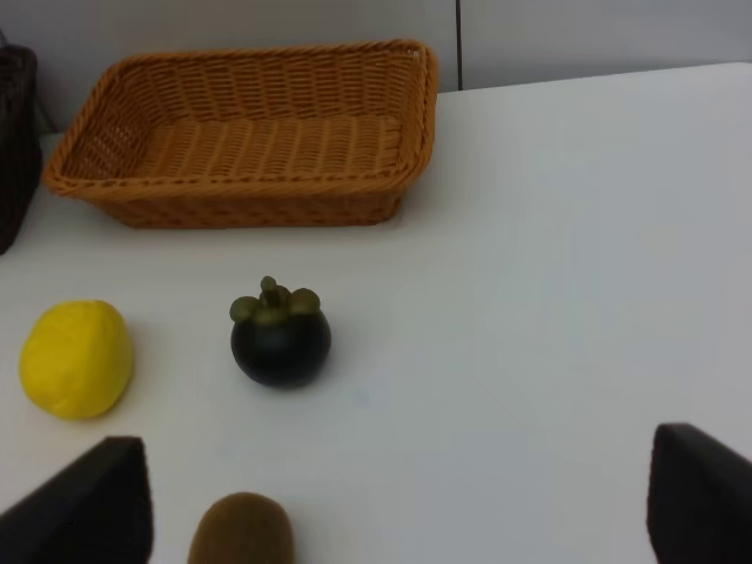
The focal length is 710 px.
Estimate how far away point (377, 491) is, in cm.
40.4
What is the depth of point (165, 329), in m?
0.507
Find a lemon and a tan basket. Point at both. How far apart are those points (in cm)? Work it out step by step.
Lemon: at (76, 355), depth ≈ 42.3 cm
Tan basket: at (294, 135), depth ≈ 65.0 cm
Gap across the image ≈ 20.7 cm
Depth gap = 65.0 − 42.3 = 22.7 cm
Straight-line distance = √(gap across the image² + depth gap²) = √(20.7² + 22.7²) = 30.7 cm
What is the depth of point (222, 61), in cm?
63.6
